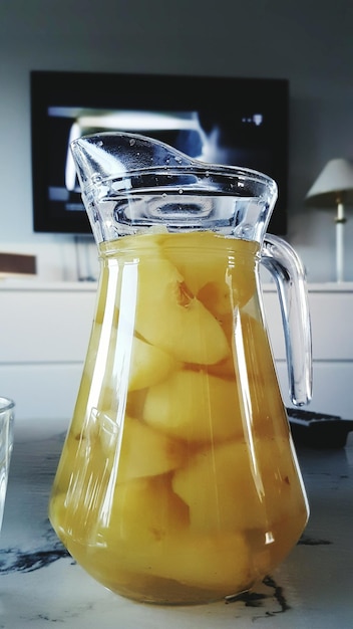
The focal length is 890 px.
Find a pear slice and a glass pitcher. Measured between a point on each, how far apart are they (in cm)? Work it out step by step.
Pear slice: pixel (241, 486), depth: about 50.3 cm
Glass pitcher: pixel (182, 382), depth: about 50.9 cm
Gap across the image: about 6.7 cm
Depth gap = 50.9 - 50.3 = 0.6 cm
Distance = sqrt(gap across the image^2 + depth gap^2) = sqrt(6.7^2 + 0.6^2) = 6.7 cm
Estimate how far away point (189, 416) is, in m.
0.504
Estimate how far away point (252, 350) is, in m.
0.541
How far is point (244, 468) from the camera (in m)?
0.508
